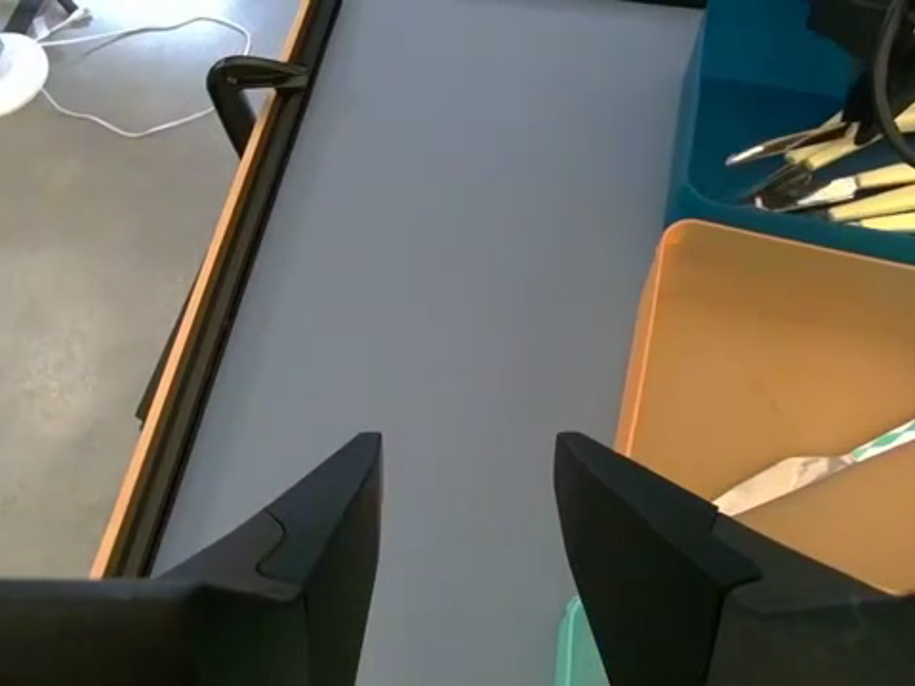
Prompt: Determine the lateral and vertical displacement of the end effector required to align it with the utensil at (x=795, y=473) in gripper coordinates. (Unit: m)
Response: 0.216 m to the right / 0.136 m down.

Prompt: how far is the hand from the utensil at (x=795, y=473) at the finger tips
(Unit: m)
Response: 0.336 m.

